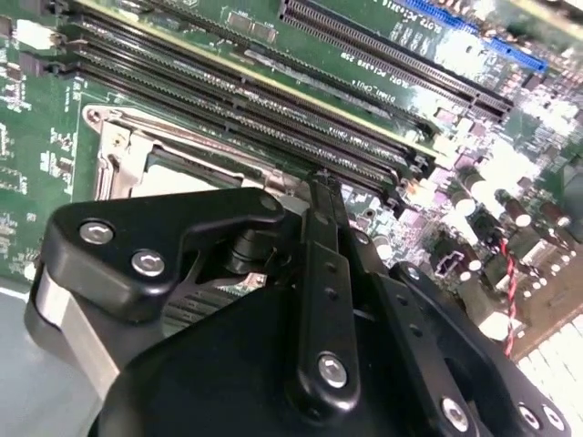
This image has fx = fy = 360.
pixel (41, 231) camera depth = 18.4 centimetres
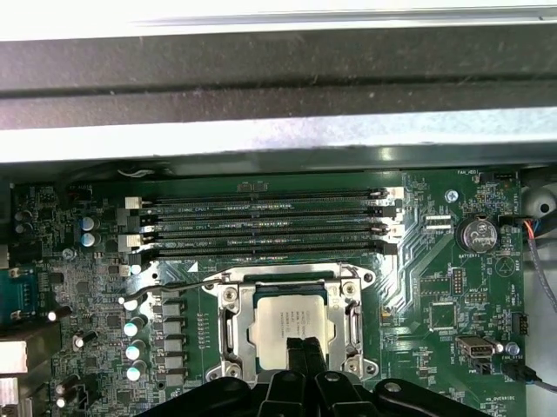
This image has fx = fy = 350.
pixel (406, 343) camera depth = 20.7 centimetres
